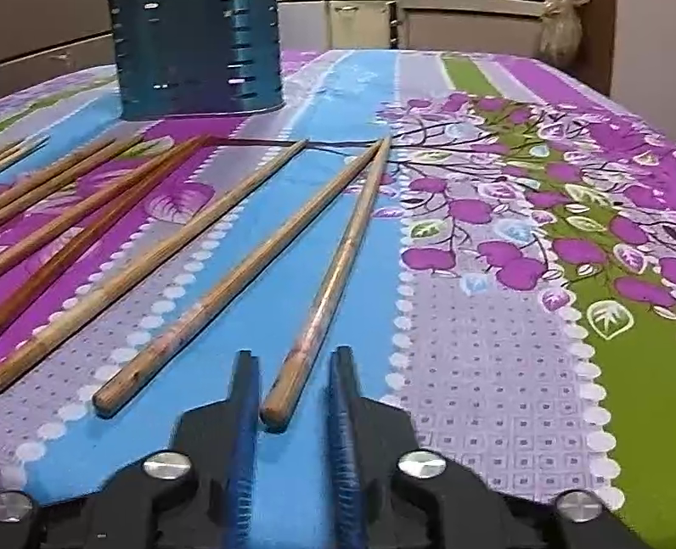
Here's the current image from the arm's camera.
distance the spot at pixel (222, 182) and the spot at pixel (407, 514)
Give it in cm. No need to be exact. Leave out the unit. 22
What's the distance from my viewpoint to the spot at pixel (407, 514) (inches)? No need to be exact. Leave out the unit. 3
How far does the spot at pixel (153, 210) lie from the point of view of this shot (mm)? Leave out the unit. 238
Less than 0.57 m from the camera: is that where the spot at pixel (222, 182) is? yes
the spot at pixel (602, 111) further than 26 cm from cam yes
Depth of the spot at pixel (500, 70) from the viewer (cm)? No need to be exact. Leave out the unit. 58
